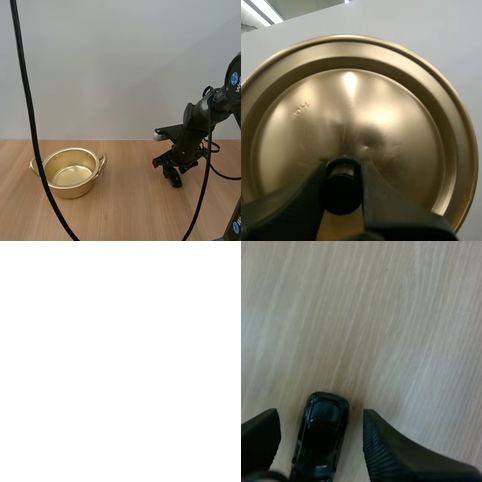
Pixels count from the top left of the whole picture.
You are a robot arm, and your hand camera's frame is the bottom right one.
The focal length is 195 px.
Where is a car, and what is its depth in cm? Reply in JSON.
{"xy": [322, 437], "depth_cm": 11.2}
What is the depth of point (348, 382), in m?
0.131
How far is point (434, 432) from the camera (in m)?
0.133
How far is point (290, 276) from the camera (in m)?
0.127
